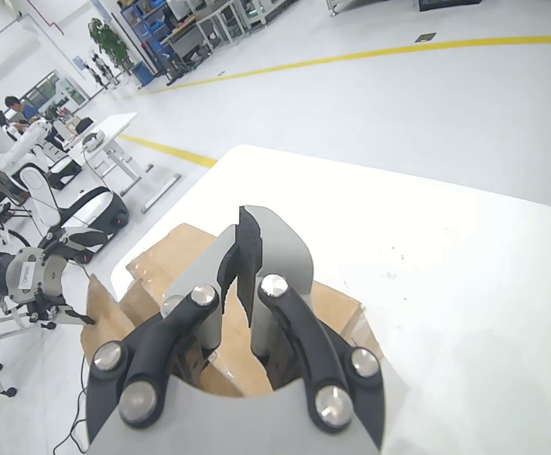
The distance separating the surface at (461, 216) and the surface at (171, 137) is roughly 317.3 cm.
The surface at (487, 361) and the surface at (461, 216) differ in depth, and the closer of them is the surface at (487, 361).
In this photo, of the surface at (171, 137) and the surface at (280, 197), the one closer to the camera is the surface at (280, 197).
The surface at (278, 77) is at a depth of 269.4 cm.
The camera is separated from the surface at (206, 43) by 467.7 cm.
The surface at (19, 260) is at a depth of 29.1 cm.
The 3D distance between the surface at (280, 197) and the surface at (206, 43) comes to 546.7 cm.
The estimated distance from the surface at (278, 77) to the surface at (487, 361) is 294.9 cm.
